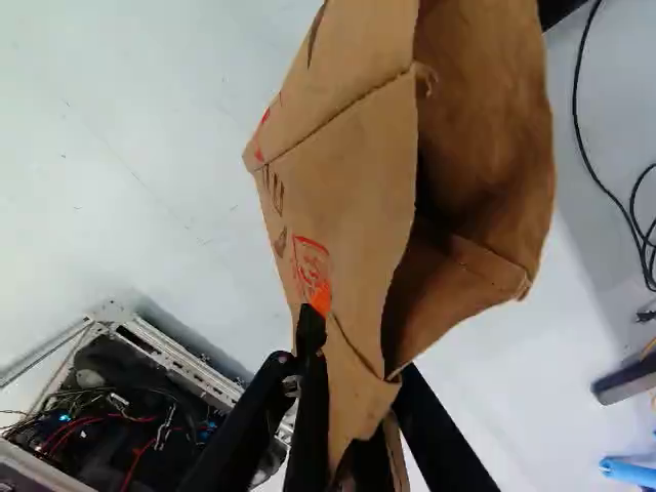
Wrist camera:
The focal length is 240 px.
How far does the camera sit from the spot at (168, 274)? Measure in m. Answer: 0.519 m
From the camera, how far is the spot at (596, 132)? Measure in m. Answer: 0.426 m
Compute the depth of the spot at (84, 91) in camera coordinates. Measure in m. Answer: 0.402 m
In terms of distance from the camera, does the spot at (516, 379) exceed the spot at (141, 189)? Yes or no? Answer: yes
